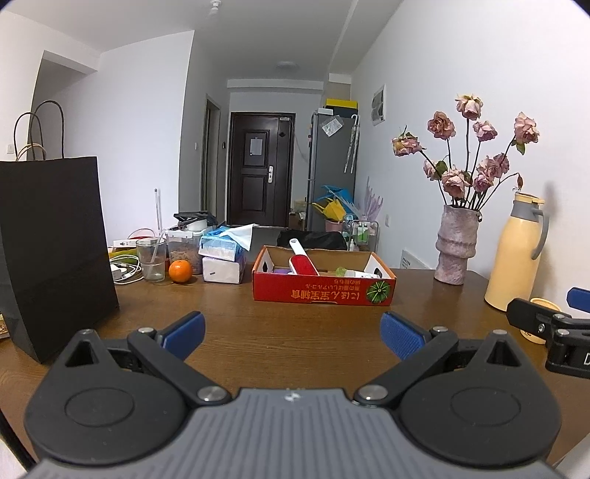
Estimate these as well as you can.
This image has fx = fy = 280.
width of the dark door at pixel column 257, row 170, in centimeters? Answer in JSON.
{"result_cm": 112.3}
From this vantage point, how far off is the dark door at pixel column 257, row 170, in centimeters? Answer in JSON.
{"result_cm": 479.6}
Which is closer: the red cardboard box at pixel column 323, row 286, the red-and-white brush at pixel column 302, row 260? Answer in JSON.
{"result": "red cardboard box"}
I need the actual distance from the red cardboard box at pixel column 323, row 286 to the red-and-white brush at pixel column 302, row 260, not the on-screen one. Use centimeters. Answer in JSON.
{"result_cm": 13.1}
